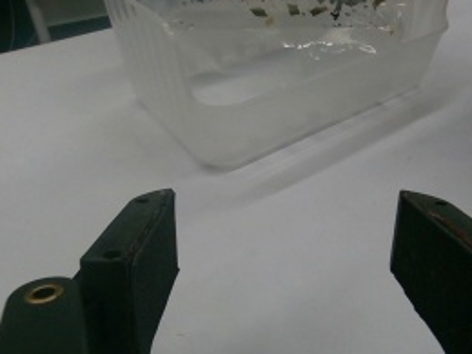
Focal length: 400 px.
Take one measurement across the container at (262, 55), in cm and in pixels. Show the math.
Actual size ~ 22.8 cm
Opposite edges: (129, 73), (422, 73)
Size in the image = 422 - 129 = 293 px
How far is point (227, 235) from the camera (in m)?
0.216
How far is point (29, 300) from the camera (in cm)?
6.5
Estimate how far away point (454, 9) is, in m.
0.467
